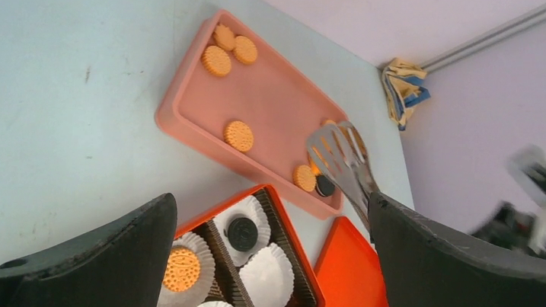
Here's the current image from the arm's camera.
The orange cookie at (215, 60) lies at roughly 48.6 centimetres from the camera.
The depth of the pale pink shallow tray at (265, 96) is 55.7 centimetres.
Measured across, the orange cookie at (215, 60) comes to 4.6 centimetres.
